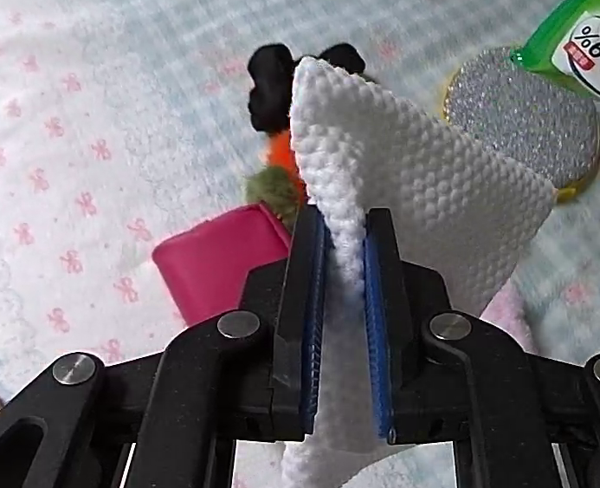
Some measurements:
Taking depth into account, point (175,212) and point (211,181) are 3 cm apart.
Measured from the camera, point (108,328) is 29 cm away.
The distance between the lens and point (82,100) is 33 cm.
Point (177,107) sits 33 cm from the camera.
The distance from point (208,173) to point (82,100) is 11 cm.
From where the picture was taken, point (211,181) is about 31 cm away.
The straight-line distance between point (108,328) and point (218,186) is 11 cm.
